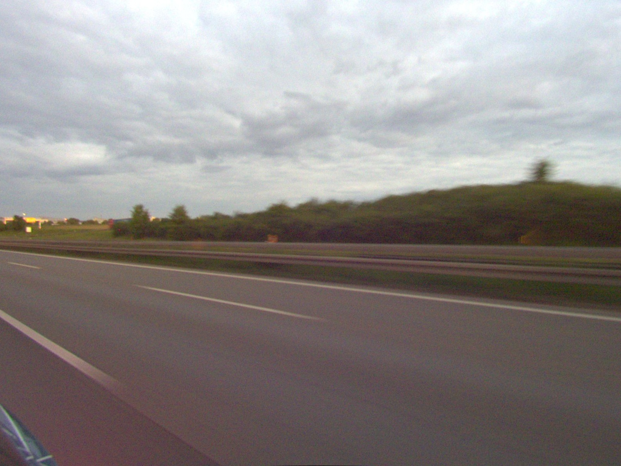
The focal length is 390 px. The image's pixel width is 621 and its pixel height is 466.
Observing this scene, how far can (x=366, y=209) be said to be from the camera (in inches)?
2062

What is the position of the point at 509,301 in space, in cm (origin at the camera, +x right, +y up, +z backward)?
(450, -150, -866)

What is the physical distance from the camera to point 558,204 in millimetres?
35951

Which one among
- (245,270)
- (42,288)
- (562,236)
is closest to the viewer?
(42,288)

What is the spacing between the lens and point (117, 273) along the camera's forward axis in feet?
53.7

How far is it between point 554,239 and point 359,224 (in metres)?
19.9

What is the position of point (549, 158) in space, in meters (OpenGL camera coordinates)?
(25.85, 7.87, -41.23)

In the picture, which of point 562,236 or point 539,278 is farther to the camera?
point 562,236

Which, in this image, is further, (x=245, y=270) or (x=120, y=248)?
(x=120, y=248)

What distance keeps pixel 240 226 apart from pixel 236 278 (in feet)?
164

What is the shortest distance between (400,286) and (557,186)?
3246 cm

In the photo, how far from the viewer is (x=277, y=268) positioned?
1551 cm

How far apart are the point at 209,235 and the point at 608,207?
53887 mm

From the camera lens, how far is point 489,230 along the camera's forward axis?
122 ft

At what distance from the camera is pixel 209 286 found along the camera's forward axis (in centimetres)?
1182

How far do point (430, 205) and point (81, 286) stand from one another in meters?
37.1

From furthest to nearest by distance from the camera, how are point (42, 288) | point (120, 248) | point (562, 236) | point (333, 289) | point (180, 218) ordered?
point (180, 218), point (562, 236), point (120, 248), point (42, 288), point (333, 289)

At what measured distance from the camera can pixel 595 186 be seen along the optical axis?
39.6 meters

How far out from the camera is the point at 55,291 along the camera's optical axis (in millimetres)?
10875

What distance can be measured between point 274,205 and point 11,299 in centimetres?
5089

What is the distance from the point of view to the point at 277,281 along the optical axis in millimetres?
12887

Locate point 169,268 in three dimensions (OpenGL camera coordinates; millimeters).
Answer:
(-6657, -1637, -18480)

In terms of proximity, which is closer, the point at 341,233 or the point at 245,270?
the point at 245,270
